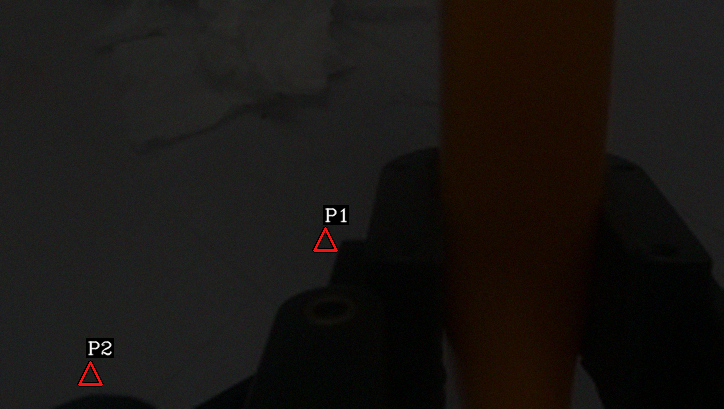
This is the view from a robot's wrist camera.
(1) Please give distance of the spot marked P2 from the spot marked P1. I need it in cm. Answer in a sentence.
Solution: The estimated distance from the spot marked P1 to the spot marked P2 is 7.6 cm.
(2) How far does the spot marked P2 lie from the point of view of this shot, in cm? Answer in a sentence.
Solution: Measured from the camera, the spot marked P2 is 20.4 cm away.
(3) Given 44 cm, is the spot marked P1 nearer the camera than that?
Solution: yes
